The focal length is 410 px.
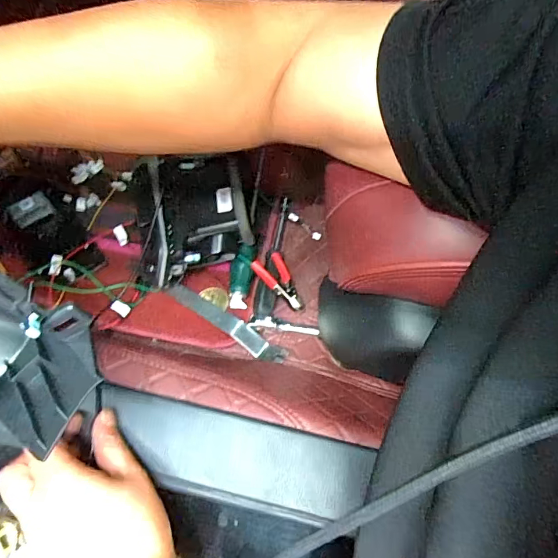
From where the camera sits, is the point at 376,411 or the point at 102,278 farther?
the point at 102,278

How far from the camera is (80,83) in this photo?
24.3 centimetres

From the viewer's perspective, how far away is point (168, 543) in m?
0.266

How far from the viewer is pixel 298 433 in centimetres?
34.3

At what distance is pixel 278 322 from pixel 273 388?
99mm

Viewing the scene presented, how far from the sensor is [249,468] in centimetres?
33.3

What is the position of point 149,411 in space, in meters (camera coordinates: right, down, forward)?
(-0.108, 0.110, 0.345)

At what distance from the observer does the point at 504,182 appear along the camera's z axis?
0.198 meters

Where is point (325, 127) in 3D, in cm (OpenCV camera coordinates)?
(2.9, -9.5, 26.0)

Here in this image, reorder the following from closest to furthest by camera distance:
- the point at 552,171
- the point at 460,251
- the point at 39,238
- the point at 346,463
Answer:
the point at 552,171
the point at 460,251
the point at 346,463
the point at 39,238

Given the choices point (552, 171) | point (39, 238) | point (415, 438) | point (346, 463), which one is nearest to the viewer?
point (552, 171)

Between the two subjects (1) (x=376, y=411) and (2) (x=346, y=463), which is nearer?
(2) (x=346, y=463)

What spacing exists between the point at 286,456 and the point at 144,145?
0.855 ft

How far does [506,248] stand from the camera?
0.646 feet

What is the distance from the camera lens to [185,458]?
0.333 meters

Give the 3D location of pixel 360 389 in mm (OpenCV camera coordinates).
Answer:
(84, 114, 428)

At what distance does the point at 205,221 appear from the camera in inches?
18.44

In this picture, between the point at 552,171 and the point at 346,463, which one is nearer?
the point at 552,171

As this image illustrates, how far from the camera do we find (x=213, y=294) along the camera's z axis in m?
0.503

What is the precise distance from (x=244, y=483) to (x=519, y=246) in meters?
0.263

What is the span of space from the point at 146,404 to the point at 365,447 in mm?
186

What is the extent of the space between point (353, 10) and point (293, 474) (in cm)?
33.3

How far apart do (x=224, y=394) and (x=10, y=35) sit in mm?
290
